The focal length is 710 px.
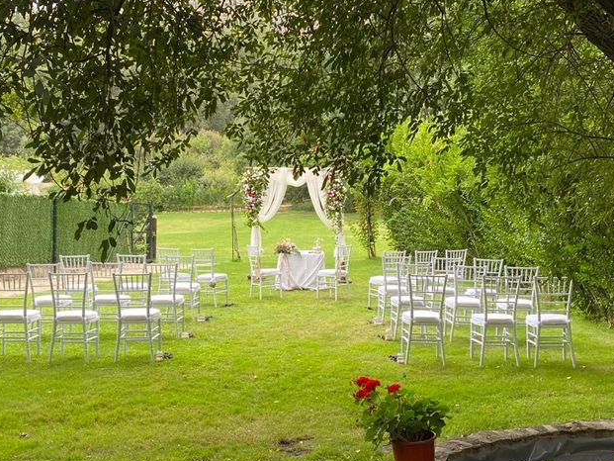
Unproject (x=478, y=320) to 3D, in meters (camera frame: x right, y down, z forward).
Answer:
(1.71, 0.90, 7.09)

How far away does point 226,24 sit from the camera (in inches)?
194

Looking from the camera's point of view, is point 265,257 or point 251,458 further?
point 265,257

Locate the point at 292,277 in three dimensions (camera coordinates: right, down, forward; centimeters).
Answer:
(-27, 85, 1285)

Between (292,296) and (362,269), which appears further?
(362,269)

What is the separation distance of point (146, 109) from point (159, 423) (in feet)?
9.73

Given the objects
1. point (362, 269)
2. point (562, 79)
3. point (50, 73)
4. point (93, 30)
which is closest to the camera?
point (50, 73)

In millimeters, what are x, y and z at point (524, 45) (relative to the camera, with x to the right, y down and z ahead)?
(1661, -1416, 5395)

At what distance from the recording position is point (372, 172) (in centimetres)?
413

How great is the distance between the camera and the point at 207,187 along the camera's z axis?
107 ft

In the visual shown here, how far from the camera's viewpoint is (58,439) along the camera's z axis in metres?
4.90

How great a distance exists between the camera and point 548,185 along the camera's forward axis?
5.45m

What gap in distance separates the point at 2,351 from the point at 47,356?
0.48 meters

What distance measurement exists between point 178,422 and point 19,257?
11.0 metres

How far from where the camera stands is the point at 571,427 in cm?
458

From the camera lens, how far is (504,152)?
474 cm

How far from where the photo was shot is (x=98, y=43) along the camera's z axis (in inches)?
119

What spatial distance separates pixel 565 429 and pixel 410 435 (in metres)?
1.37

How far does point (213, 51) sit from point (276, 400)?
297 centimetres

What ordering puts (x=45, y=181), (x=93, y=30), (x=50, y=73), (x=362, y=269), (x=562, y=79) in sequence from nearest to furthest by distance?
(x=50, y=73) < (x=93, y=30) < (x=562, y=79) < (x=362, y=269) < (x=45, y=181)

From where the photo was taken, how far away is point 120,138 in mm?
2853

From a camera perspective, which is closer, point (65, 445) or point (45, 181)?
point (65, 445)

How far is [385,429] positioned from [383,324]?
564 centimetres
